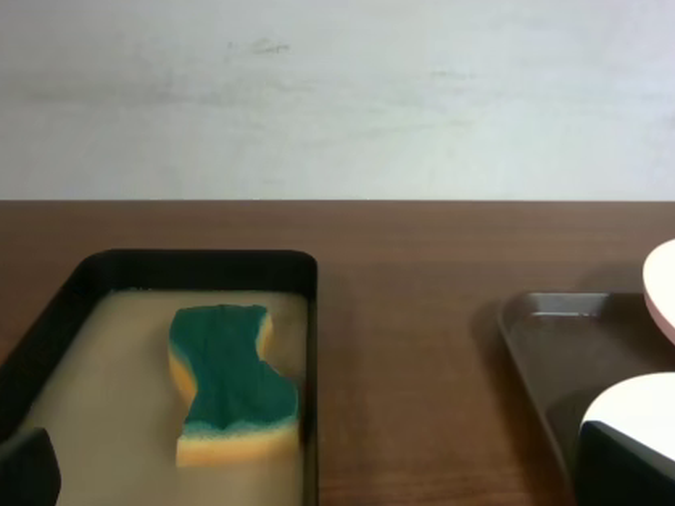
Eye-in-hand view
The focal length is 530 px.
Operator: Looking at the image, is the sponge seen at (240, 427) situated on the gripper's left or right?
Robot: left
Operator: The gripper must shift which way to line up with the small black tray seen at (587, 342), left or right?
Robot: right
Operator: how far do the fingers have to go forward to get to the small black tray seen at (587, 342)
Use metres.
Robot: 0.258 metres
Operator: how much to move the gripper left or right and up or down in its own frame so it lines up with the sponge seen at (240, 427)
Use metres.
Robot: left: 0.042 metres; down: 0.127 metres
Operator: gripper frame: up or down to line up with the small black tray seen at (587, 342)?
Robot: down
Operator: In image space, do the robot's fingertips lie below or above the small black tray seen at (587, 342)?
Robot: below
